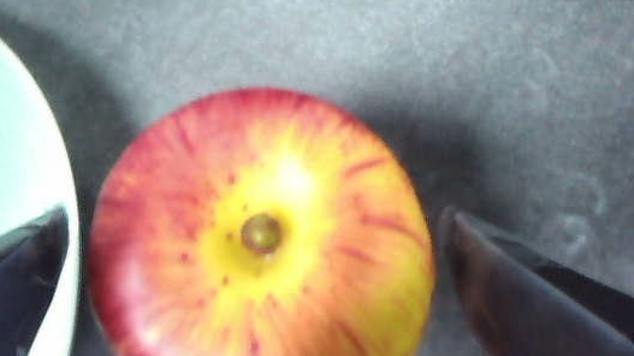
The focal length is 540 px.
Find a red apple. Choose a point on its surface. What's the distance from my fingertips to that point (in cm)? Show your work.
Where the fingertips would meet: at (258, 223), depth: about 13.4 cm
Red apple: at (345, 191), depth: about 9.7 cm
Forward = object depth - fingertip depth = 9.7 - 13.4 = -3.7 cm
Right of the fingertips: about 1.6 cm
Down from the fingertips: about -1.3 cm
Straight-line distance = sqrt(forward^2 + right^2 + down^2) = sqrt((-3.7)^2 + 1.6^2 + (-1.3)^2) = 4.2 cm
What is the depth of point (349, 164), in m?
0.10
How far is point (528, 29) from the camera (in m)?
0.17
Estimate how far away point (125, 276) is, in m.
0.10
